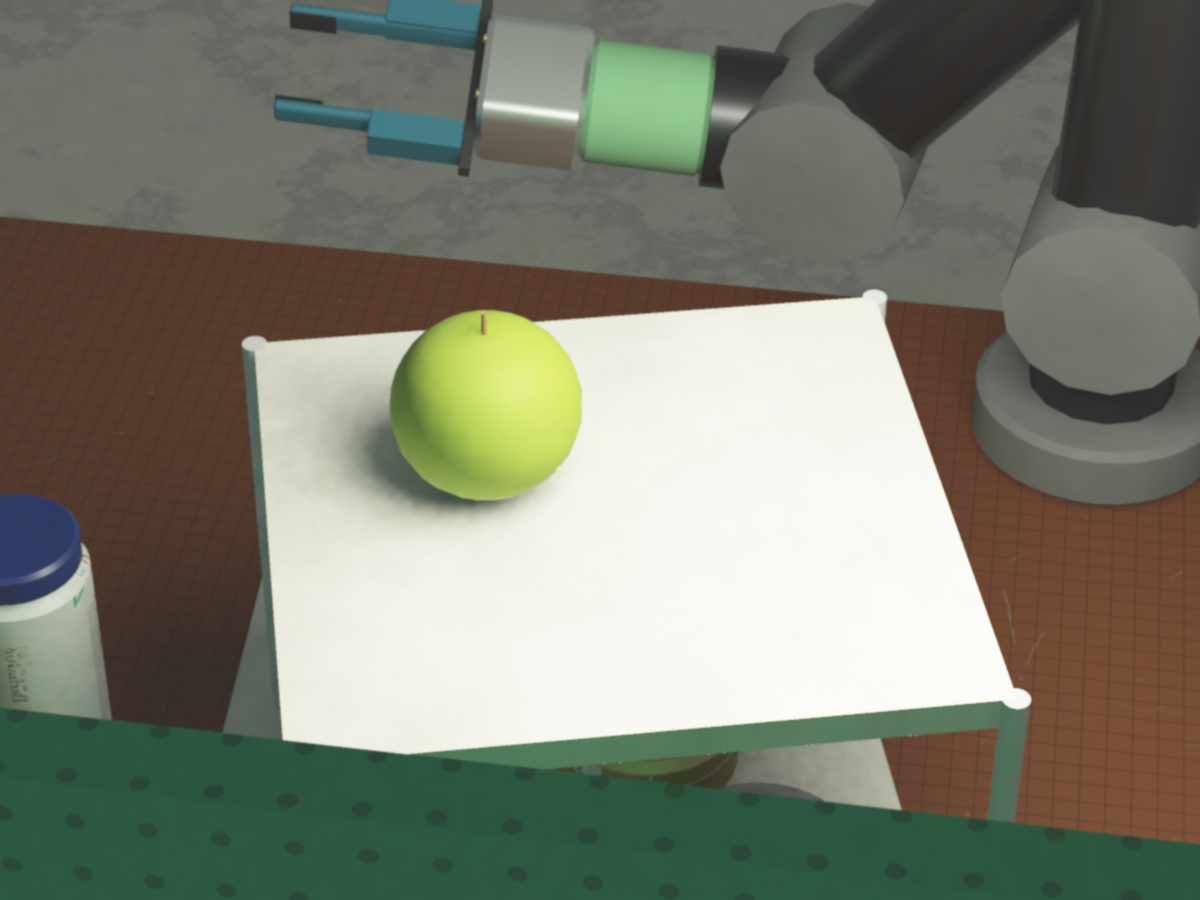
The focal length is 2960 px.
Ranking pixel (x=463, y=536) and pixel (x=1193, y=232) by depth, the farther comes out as pixel (x=1193, y=232).
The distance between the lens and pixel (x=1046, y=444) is 151.3 cm.
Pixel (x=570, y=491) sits 119.7 cm from the camera.
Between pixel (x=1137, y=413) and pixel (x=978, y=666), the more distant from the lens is pixel (x=1137, y=413).
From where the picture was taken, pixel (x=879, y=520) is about 118.4 cm away.
